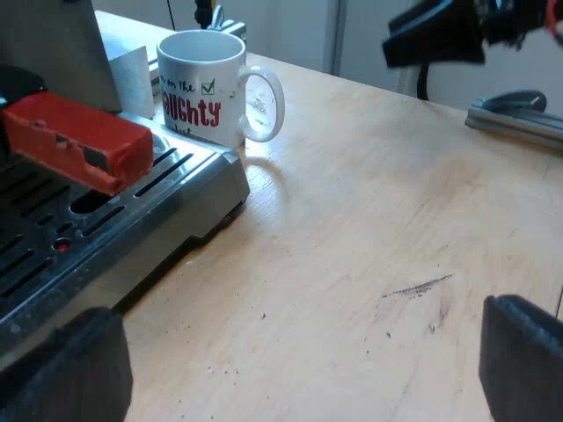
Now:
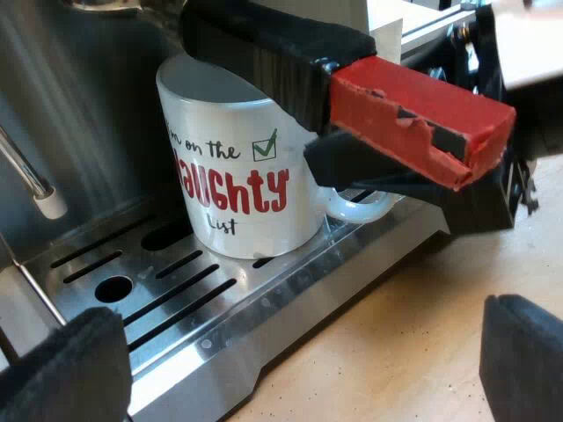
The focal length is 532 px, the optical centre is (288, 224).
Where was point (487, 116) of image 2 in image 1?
[126, 136]
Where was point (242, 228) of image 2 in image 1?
out of view
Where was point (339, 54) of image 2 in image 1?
[10, 92]
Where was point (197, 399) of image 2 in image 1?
out of view
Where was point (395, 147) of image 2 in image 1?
[62, 166]
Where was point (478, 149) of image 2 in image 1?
[118, 161]
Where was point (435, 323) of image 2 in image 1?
[195, 318]
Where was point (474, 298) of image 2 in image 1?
[229, 289]
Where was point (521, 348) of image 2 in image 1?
on the gripper
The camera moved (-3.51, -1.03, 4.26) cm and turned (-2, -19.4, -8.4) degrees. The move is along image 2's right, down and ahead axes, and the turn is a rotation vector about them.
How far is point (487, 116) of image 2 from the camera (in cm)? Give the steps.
In image 1: (126, 136)
Lens distortion: small
Without the rotation = (126, 136) rotated by (2, 19.4, 8.4) degrees = (325, 111)
Shift in x = 325 - 487 = -162 px
Pixels from centre = 325 - 288 = 37 px
Depth = (focal length * move right - pixels from centre * move ahead) / shift = (532 * (-3.51) - 37 * 4.26) / (-162) = (-1867.32 - 157.62) / (-162) = -2024.94 / (-162) = 12.5 cm
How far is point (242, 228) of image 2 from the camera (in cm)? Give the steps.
In image 1: out of view, so can't triangulate
Depth ≈ 28.0 cm
